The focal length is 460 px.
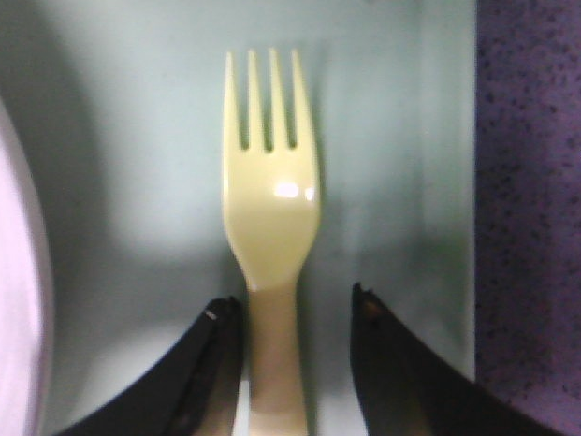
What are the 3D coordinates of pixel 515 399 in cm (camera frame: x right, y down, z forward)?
(6.3, 5.1, 13.2)

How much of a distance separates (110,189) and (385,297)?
80 millimetres

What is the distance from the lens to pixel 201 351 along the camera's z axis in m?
0.09

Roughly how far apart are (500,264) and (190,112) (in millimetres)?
92

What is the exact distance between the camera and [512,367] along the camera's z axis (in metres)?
0.13

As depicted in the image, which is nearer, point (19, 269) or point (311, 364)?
point (19, 269)

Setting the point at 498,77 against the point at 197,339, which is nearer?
the point at 197,339

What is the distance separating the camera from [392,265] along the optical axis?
0.12 meters

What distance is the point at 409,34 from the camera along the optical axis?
0.380 feet

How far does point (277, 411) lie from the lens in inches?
4.87

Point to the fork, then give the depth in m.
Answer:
(269,208), 0.118 m

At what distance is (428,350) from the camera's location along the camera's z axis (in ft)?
0.28

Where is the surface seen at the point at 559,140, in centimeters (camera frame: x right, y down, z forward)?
(7.0, -2.0, 12.1)

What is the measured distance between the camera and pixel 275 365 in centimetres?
12.2

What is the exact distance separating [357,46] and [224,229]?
59mm

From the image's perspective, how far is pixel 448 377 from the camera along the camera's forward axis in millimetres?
77

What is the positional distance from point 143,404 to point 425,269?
8.1 centimetres
